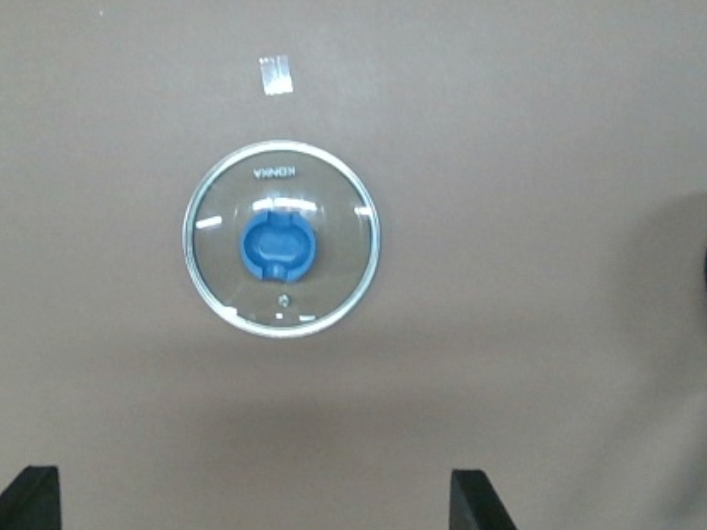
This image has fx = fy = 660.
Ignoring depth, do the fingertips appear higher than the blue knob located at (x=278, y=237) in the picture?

no

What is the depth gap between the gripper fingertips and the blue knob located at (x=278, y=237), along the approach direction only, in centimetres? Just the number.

38.4

